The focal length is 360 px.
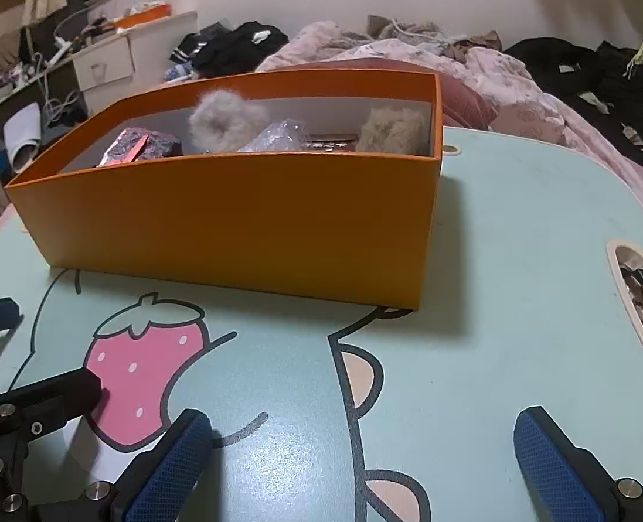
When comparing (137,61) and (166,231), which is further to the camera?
(137,61)

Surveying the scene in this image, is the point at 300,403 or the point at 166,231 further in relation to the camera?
the point at 166,231

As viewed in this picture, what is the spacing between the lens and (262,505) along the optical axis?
96 millimetres

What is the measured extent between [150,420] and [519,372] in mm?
145

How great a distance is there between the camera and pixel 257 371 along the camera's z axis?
134 millimetres

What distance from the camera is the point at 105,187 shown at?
0.142 metres

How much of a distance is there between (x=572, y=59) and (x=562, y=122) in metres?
0.643

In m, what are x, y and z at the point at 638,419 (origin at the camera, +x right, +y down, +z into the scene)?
(0.126, 0.060, 0.093)

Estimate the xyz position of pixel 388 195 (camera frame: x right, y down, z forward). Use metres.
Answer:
(0.021, -0.021, 0.114)

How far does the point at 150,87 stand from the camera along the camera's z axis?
3.813 ft

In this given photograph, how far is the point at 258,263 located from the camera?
152mm

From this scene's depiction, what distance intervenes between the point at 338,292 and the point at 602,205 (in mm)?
201

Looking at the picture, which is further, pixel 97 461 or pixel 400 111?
pixel 400 111

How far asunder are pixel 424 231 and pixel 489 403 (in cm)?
6.6

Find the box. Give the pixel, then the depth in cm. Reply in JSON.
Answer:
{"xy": [246, 221], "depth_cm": 13.8}

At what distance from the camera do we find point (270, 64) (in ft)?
3.131

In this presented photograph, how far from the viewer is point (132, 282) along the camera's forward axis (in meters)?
0.180

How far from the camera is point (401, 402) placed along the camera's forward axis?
118mm
